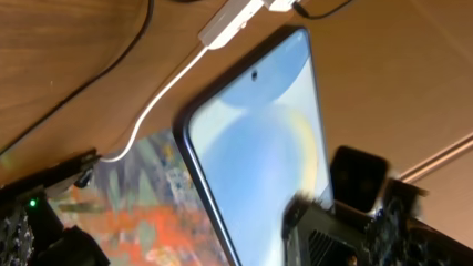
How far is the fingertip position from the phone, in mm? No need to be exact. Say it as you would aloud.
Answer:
Fifty-three millimetres
